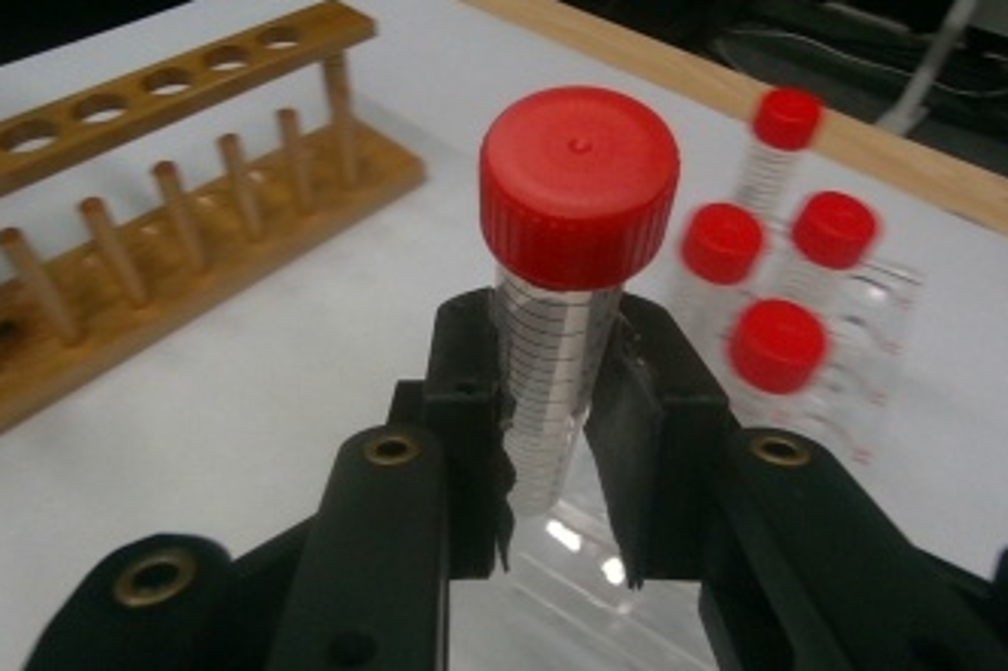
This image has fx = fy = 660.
Which direction, left or right, is a sideways-moving arm going if it passes over the red screw cap @ x=578, y=159 before the red-capped test tube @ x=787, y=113?
Right

In which direction, leftward or rightward from the camera, would a sideways sweep of the red screw cap @ x=578, y=159 bring it into contact with the red-capped test tube?
Rightward

